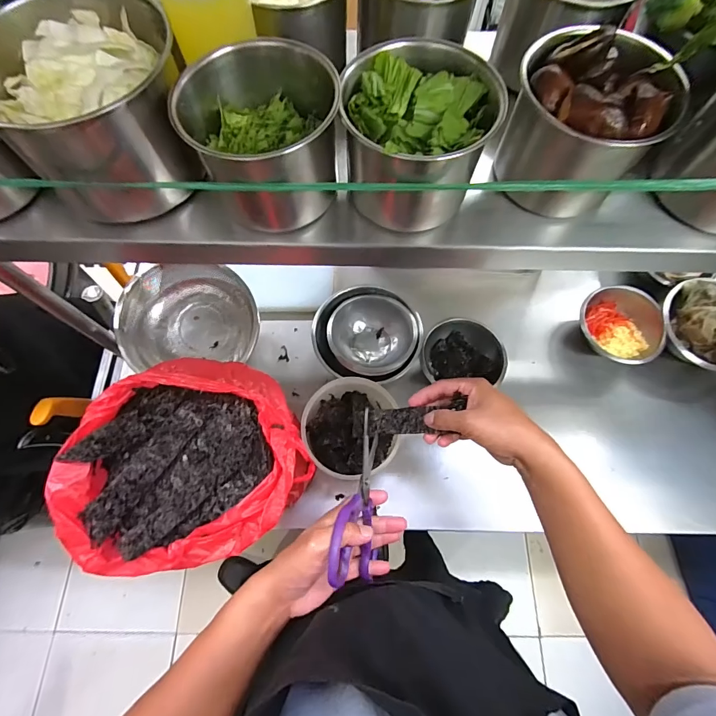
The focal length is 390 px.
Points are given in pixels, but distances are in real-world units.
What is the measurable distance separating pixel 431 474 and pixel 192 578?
1.128m

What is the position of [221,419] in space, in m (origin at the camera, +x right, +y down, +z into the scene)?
(-0.181, 0.081, 0.511)

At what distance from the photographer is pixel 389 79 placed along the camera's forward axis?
30.7cm

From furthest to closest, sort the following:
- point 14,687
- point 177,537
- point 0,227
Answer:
point 14,687 → point 177,537 → point 0,227

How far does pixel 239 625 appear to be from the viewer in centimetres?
37.5

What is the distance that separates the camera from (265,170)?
0.300 m

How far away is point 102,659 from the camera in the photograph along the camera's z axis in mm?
1291

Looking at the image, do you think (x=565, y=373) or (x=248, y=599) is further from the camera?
(x=565, y=373)

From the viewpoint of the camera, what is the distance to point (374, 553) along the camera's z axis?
0.494 metres

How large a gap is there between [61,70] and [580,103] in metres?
0.365

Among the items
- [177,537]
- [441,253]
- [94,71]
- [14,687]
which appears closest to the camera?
[94,71]

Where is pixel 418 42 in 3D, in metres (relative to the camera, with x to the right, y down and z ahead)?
(0.044, -0.230, 0.282)

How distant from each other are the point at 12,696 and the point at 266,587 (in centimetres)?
159.0

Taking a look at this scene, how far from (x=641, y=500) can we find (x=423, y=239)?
2.347 ft

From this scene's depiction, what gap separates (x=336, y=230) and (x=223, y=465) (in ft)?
1.030

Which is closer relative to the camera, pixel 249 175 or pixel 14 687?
pixel 249 175

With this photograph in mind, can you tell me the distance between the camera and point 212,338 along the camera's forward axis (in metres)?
0.699

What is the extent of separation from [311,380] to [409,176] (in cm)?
48.6

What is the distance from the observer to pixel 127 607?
1.343 metres

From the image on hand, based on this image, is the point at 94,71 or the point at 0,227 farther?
the point at 0,227

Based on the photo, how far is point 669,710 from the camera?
11.59 inches

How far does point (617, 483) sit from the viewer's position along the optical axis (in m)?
0.769

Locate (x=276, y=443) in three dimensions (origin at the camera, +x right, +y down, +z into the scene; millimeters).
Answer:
(-101, 106, 478)
